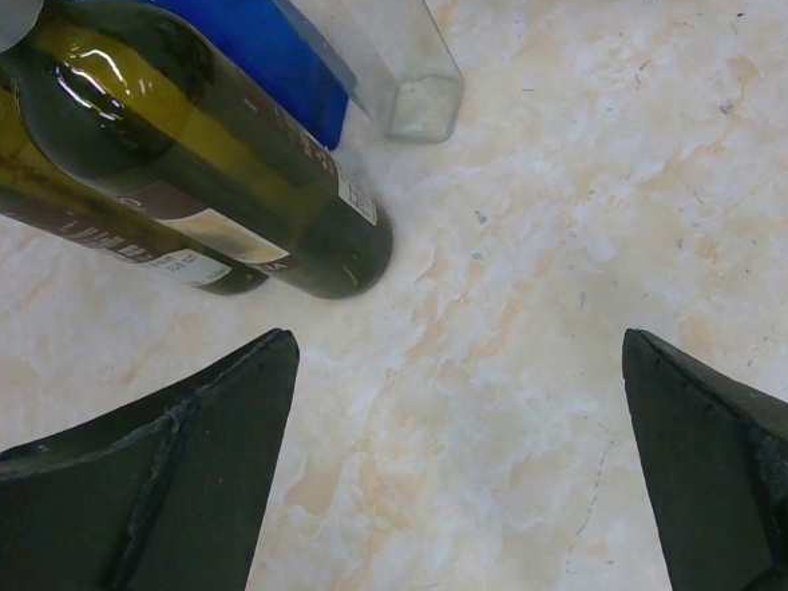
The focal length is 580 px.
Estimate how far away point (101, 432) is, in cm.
8.3
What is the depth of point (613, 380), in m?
0.305
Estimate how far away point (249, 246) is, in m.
0.270
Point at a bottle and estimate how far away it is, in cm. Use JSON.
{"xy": [150, 119], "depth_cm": 19.9}
